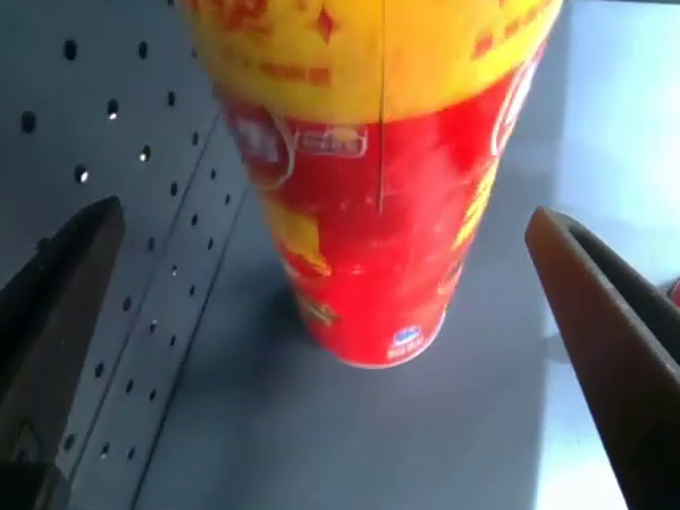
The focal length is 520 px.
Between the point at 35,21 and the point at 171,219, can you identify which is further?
the point at 171,219

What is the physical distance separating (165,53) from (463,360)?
0.175 metres

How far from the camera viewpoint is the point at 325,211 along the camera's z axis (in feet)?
0.392

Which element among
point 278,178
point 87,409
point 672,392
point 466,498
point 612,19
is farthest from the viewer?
point 612,19

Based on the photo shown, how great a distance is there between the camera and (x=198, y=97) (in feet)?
0.699

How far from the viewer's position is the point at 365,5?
0.071m

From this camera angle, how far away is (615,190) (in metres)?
0.273

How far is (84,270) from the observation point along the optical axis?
97 mm

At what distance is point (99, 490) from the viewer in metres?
0.184

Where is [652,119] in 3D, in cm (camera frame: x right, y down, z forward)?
(16.0, -7.0, 29.0)

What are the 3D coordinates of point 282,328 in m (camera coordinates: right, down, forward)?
(-0.027, 0.034, 0.247)

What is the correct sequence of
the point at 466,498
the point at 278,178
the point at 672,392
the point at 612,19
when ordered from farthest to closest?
1. the point at 612,19
2. the point at 466,498
3. the point at 278,178
4. the point at 672,392

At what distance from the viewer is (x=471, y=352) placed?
24.0 centimetres

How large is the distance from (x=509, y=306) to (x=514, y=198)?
58 millimetres

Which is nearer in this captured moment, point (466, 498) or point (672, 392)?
point (672, 392)

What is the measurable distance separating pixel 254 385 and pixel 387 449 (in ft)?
0.206

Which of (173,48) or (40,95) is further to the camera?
(173,48)

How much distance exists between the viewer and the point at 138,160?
0.177m

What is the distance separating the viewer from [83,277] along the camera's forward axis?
97 millimetres

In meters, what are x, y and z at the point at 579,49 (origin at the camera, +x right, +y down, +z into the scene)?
(0.135, -0.117, 0.316)

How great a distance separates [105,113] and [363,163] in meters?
0.097

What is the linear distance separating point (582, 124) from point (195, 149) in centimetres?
20.3

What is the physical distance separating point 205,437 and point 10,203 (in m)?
0.139
